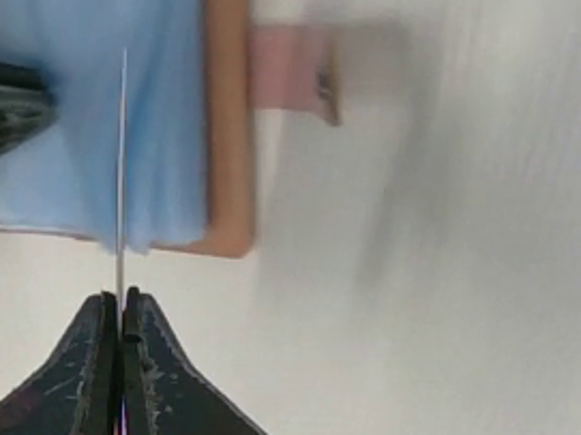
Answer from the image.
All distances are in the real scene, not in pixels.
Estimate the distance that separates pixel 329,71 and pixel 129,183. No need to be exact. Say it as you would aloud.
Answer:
Six centimetres
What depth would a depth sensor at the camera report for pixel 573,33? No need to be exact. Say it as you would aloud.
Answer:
Twenty centimetres
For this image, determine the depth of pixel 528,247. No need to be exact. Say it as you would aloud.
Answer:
Twenty-one centimetres
